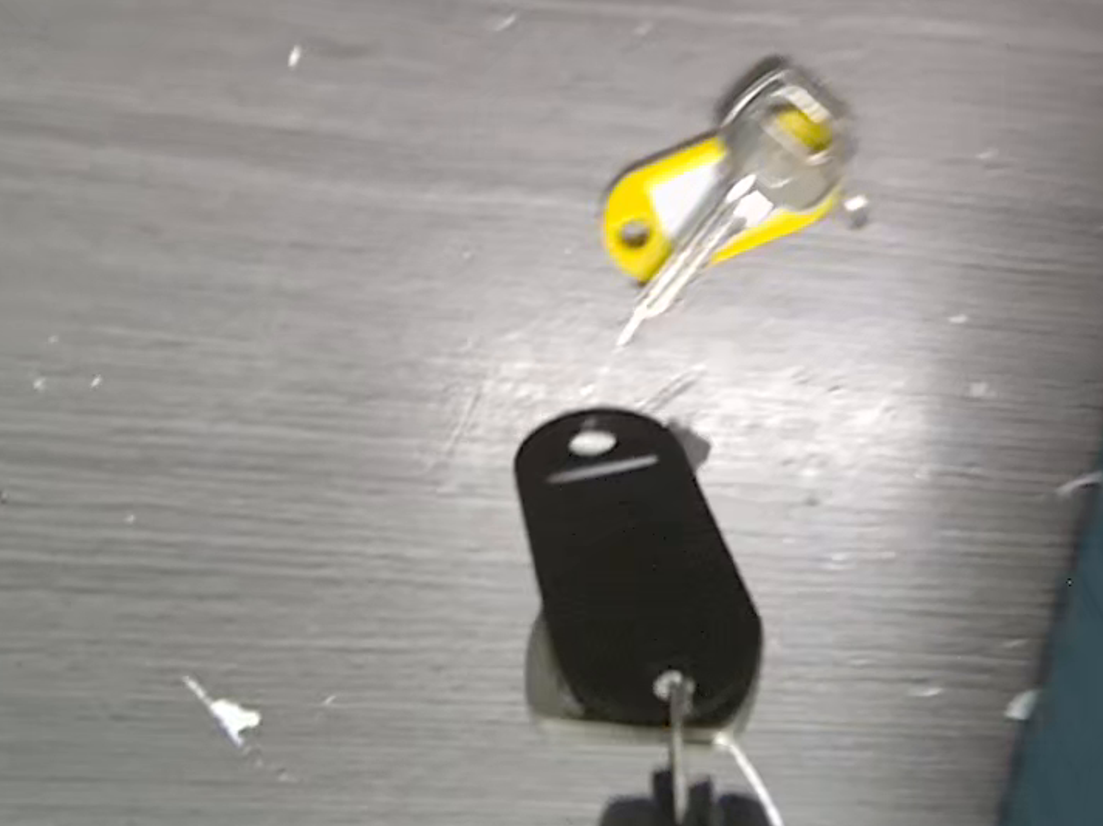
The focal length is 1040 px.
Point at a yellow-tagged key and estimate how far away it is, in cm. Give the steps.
Position in the image: (734, 187)
Edges: (610, 256), (843, 110)
Apparent span = √((843 − 610)² + (256 − 110)²) = 275 px
Real span ≈ 5.2 cm
Depth = focal length × real span ÷ apparent span = 1040 × 5.2 ÷ 275 = 19.7 cm
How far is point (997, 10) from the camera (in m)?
0.197
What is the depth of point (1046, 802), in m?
0.235
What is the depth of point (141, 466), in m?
0.215
